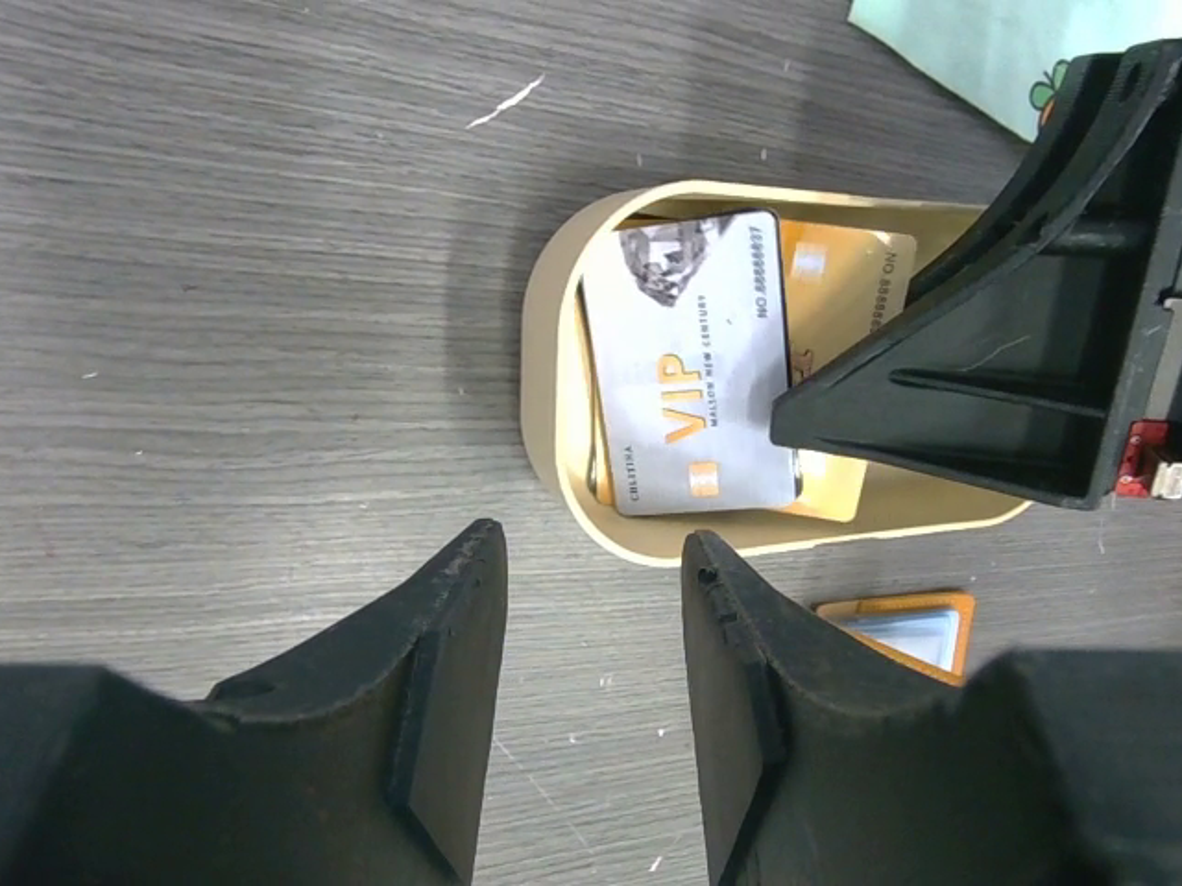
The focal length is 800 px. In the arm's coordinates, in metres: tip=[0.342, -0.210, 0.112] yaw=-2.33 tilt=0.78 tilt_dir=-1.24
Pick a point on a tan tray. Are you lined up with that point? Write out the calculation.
Tan tray: at (911, 502)
Where the gripper would land if it went straight down: (463, 450)
Error right in the image ≈ 0.145 m
Error up in the image ≈ -0.025 m
Image right, in the arm's axes = (cos(yaw), sin(yaw)) = (cos(-2.33), sin(-2.33)) = (-0.688, -0.725)
Image up, in the arm's axes = (-sin(yaw), cos(yaw)) = (0.725, -0.688)
Move = error right × image right + error up × image up = 0.145 × (-0.688, -0.725) + (-0.025) × (0.725, -0.688) = (-0.118, -0.088) m
New position = tip + move = (0.342, -0.210) + (-0.118, -0.088) = (0.224, -0.298) m
Distance to move = √((-0.118)² + (-0.088)²) = 0.147 m
Lined up (within 0.02 m)? 0.147 ≥ 0.02, so no
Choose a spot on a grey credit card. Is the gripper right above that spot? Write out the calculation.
Grey credit card: at (682, 277)
Where the gripper would land if it went straight down: (463, 450)
Error right in the image ≈ 0.052 m
Error up in the image ≈ 0.048 m
Image right, in the arm's axes = (cos(yaw), sin(yaw)) = (cos(-2.33), sin(-2.33)) = (-0.688, -0.725)
Image up, in the arm's axes = (-sin(yaw), cos(yaw)) = (0.725, -0.688)
Move = error right × image right + error up × image up = 0.052 × (-0.688, -0.725) + 0.048 × (0.725, -0.688) = (-0.001, -0.071) m
New position = tip + move = (0.342, -0.210) + (-0.001, -0.071) = (0.341, -0.281) m
Distance to move = √((-0.001)² + (-0.071)²) = 0.071 m
Lined up (within 0.02 m)? 0.071 ≥ 0.02, so no
